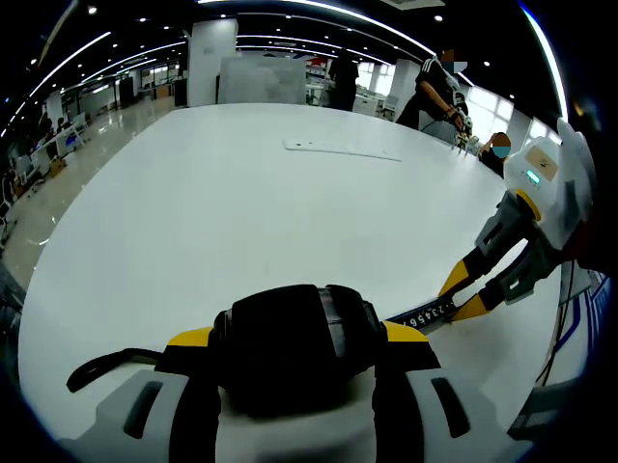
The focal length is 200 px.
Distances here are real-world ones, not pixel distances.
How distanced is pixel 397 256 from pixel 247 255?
0.166 metres

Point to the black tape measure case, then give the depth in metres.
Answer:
(294, 342), 0.068 metres

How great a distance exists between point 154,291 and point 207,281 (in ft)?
0.176

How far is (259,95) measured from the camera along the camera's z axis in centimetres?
83.4

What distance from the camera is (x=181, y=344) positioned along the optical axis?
7.3cm

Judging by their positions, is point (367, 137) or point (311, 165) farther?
point (367, 137)

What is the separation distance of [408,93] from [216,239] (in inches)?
244.97

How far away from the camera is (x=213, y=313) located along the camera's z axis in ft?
0.473

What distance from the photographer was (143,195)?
0.231 meters

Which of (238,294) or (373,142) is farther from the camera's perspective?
(373,142)

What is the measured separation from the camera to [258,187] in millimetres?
275

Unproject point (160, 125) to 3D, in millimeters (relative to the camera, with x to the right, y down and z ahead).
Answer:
(-490, -373, 493)

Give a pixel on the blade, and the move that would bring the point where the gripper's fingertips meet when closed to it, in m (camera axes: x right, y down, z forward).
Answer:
(426, 313), offset (0.109, 0.013, 0.038)

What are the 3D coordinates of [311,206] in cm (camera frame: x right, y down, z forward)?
(0.9, -3.6, 26.0)

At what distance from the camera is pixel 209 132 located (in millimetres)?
432

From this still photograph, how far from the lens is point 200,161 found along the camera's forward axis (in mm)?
314

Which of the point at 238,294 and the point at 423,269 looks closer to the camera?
the point at 238,294

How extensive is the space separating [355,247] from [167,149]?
429mm

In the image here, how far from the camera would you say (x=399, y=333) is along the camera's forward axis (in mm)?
87
